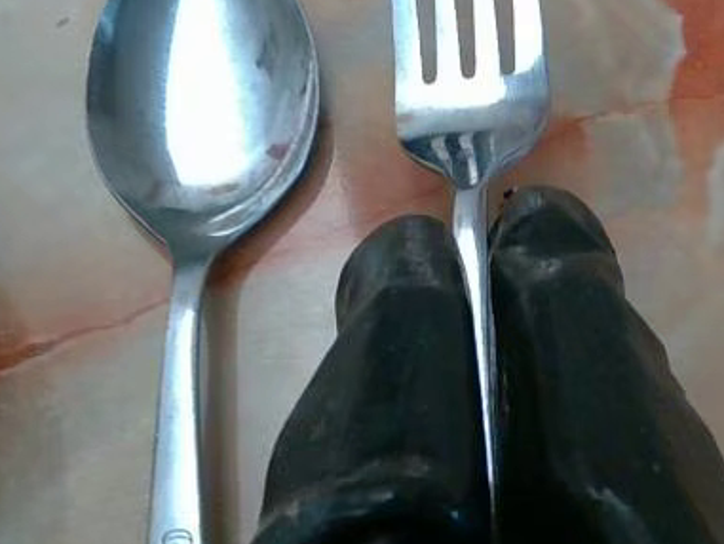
Question: As seen in the photo, which lies farther from the camera: the surface at <177, 90> or the surface at <75, 522>? Answer in a sentence.
Answer: The surface at <177, 90> lies farther out.

Question: How far from the camera would you say the surface at <365, 48> is? A rough figure will do. Tell me briefly.
Answer: Depth: 15 cm.

Question: Depth of the surface at <69, 231> from the viewer? A rough figure will do. Tell me briefly.
Answer: Roughly 14 cm.

Question: Where along the depth axis is the surface at <114, 172>, counting from the camera? A rough figure will do. Tell me briefly.
Answer: 13 cm from the camera.

